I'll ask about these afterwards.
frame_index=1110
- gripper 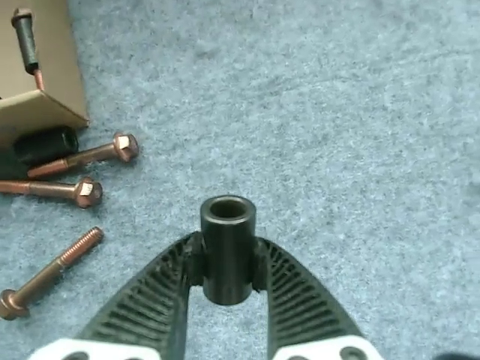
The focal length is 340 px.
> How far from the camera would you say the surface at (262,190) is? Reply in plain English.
Roughly 8.7 inches.
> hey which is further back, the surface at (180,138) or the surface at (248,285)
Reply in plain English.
The surface at (180,138) is deeper.
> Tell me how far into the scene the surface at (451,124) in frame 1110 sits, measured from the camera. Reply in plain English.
Somewhere near 8.8 inches.
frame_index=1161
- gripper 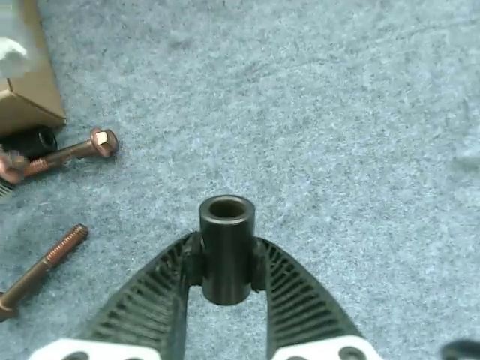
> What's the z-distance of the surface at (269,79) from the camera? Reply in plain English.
The depth is 9.0 inches.
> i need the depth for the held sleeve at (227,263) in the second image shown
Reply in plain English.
Roughly 4.3 inches from the viewpoint.
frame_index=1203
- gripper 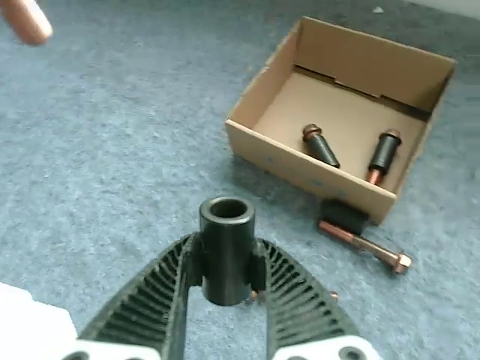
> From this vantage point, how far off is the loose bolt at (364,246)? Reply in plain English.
Maybe 10.6 inches.
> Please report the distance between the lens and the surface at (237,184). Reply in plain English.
I'd estimate 12.6 inches.
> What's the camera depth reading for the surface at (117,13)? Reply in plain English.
The depth is 18.6 inches.
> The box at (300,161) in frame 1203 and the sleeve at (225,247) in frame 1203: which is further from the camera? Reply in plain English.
The box is the farther one.
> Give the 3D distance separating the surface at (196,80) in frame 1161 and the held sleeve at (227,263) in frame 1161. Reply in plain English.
I get 6.2 inches.
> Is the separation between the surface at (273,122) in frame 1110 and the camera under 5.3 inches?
no
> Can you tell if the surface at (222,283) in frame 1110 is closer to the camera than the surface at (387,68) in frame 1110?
yes
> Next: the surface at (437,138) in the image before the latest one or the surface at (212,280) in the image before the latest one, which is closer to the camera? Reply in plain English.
The nearer one is the surface at (212,280) in the image before the latest one.
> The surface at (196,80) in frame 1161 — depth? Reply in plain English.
I'd say 9.1 inches.
